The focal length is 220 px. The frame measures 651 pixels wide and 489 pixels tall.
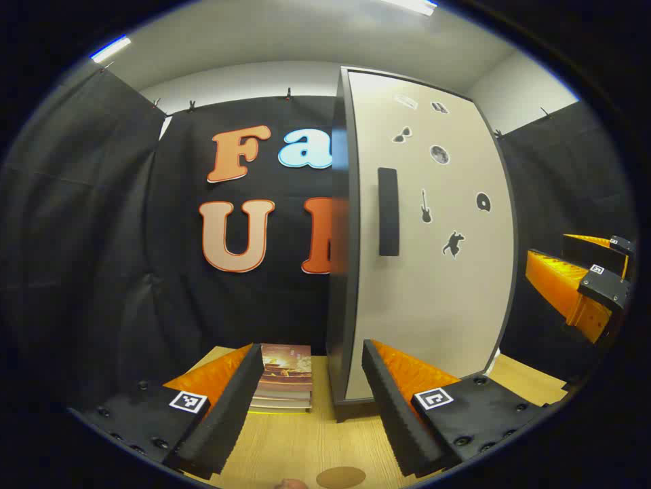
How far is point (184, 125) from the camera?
0.74 meters

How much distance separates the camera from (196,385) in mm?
75

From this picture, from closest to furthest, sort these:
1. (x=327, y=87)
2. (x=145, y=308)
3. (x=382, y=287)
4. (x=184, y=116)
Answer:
(x=382, y=287) < (x=145, y=308) < (x=184, y=116) < (x=327, y=87)

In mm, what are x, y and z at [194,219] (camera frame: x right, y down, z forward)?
(-523, -115, 751)

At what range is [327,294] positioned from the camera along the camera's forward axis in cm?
78.4

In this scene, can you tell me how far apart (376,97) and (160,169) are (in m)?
0.93

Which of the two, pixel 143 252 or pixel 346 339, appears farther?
pixel 143 252

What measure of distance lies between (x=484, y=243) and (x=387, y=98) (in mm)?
374

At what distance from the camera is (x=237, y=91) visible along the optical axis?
2.648ft

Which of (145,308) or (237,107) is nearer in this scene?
(145,308)

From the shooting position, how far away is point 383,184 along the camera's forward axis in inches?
11.49

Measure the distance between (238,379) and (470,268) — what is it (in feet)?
1.36

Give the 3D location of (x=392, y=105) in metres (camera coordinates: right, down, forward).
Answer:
(0.136, -0.303, 0.325)

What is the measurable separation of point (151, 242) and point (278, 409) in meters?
0.85

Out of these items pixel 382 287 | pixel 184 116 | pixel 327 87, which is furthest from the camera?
pixel 327 87

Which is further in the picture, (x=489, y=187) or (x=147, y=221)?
(x=147, y=221)

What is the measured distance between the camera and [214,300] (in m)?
0.76

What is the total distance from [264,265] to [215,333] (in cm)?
41.5

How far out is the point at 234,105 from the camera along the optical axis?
78.9 cm

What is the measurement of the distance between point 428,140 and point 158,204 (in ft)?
3.24

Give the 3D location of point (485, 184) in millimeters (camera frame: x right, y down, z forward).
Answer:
(340, -142, 348)

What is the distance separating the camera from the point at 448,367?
1.124ft

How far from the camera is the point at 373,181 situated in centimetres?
32.6
